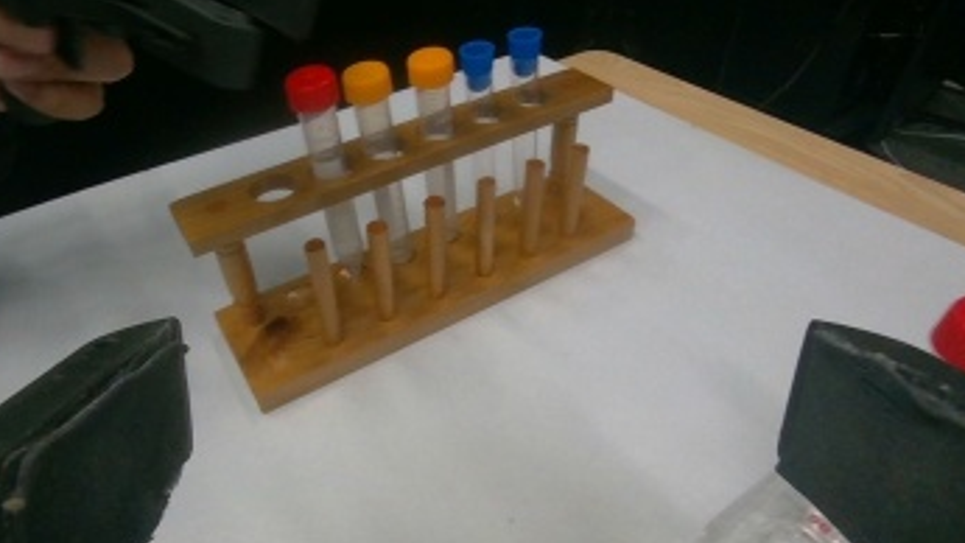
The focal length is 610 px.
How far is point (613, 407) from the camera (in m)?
0.282
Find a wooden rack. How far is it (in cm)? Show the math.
Pixel: (311, 328)
Opposite edges: (233, 301), (590, 153)
Size in pixels = √((590 - 233)² + (301 - 153)²) = 386 px
Real size ≈ 19.7 cm
Depth = focal length × real size / size in pixels = 610 × 19.7 / 386 = 31.1 cm
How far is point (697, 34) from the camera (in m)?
1.342
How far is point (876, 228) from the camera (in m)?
0.366
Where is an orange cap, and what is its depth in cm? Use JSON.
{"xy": [432, 62], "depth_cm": 27.4}
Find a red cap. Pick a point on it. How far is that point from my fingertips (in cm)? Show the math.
Where the fingertips would meet: pixel (469, 342), depth ≈ 11.2 cm
Red cap: pixel (311, 90), depth ≈ 24.6 cm
Forward = object depth - fingertip depth = 24.6 - 11.2 = 13.4 cm
Right of the fingertips ≈ -5.3 cm
Down from the fingertips ≈ -9.4 cm
Total distance = √(forward² + right² + down²) = √(13.4² + (-5.3)² + (-9.4)²) = 17.2 cm
